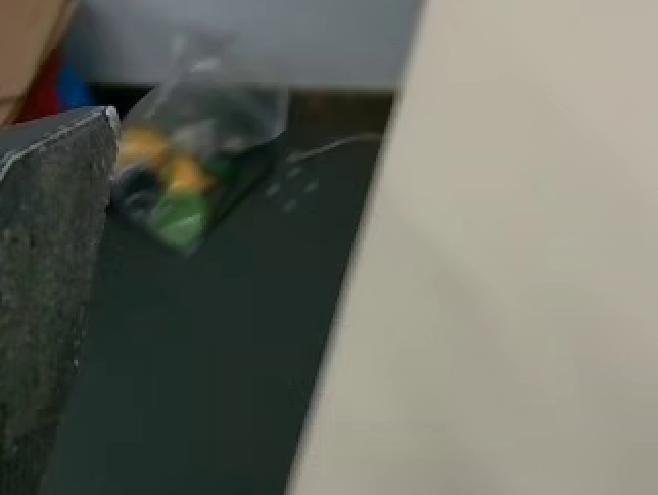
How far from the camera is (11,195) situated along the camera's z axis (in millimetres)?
72

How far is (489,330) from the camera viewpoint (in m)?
0.20

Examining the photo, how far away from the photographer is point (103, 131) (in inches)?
3.87

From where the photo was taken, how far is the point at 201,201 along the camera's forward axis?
0.92 metres

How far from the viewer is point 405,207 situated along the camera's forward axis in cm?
24.0

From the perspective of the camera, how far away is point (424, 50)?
0.28 meters
